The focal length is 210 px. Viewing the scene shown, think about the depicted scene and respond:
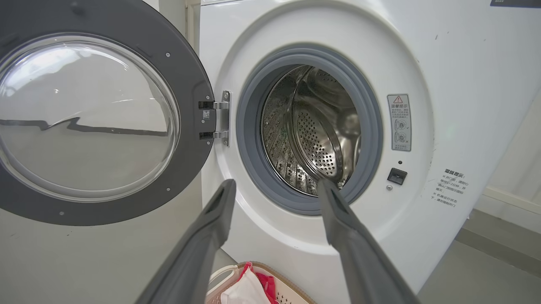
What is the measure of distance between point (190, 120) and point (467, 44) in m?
0.491

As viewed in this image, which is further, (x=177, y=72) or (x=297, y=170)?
(x=297, y=170)

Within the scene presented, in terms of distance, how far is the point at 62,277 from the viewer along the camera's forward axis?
0.590 metres

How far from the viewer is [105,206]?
0.453 m

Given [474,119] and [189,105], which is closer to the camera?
[474,119]

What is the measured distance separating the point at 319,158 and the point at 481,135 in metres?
0.596

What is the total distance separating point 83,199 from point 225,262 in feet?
1.481

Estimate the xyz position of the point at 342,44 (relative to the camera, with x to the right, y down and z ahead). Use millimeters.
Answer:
(118, -201, 324)

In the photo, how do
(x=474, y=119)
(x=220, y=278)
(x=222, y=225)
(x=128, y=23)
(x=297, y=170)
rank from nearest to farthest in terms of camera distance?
(x=222, y=225) → (x=474, y=119) → (x=128, y=23) → (x=220, y=278) → (x=297, y=170)

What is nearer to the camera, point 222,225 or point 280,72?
point 222,225

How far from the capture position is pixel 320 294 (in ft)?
1.544

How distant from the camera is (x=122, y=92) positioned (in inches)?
15.02

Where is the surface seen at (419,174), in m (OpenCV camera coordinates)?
(0.222, 0.006, 0.298)

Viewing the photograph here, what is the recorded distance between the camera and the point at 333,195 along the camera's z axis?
0.093 m

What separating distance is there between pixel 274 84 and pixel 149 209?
17.37 inches

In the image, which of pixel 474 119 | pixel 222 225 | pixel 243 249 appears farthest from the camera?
pixel 243 249

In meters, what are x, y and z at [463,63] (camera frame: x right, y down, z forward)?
(0.228, -0.125, 0.228)

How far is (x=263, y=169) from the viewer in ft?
1.862

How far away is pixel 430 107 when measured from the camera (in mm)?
263

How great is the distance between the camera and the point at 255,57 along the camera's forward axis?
0.441 metres

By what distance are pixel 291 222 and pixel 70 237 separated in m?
0.827

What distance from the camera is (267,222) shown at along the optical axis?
549 mm

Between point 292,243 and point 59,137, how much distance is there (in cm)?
50.7
